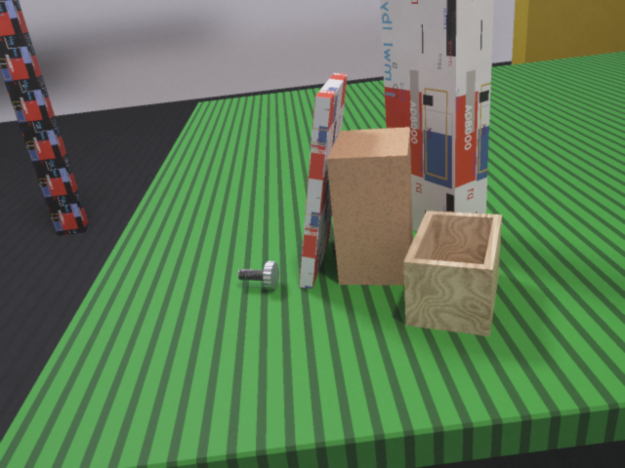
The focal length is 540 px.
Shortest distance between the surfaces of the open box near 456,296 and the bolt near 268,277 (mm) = 117 mm
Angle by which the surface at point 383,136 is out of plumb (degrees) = 90°
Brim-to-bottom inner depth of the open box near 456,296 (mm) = 48 mm
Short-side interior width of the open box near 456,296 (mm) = 47 mm
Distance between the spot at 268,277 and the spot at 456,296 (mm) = 157 mm
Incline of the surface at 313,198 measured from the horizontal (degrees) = 90°
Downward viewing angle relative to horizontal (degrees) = 26°
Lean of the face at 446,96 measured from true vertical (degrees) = 0°
